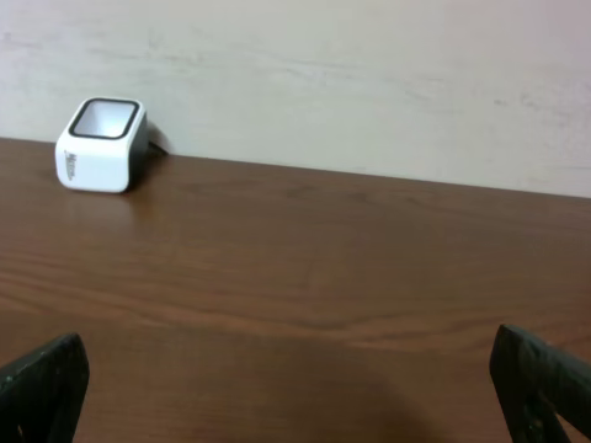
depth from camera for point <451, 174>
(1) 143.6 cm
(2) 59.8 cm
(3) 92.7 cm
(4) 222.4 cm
2
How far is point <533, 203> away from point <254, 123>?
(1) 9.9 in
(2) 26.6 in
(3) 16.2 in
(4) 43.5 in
3
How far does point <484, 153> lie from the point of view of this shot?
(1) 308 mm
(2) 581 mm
2
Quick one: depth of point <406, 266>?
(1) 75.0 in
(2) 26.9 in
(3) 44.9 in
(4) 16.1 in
4
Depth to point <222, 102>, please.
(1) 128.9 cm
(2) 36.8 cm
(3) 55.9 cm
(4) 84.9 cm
3
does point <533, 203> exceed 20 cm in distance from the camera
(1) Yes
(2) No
1
